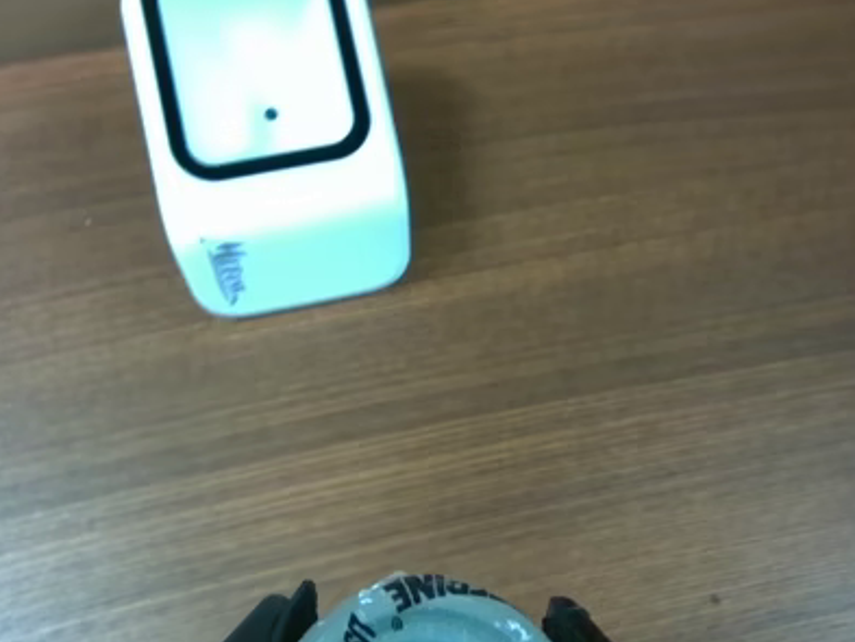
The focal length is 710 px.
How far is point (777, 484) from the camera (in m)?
0.280
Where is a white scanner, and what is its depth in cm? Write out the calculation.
Pixel: (251, 51)
Opposite edges: (151, 157), (390, 110)
Apparent size = √((390 - 151)² + (157 - 110)²) = 244 px
Actual size ≈ 8.8 cm
Depth = focal length · actual size / apparent size = 710 · 8.8 / 244 = 25.6 cm
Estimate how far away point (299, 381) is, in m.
0.294
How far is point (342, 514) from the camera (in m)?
0.273
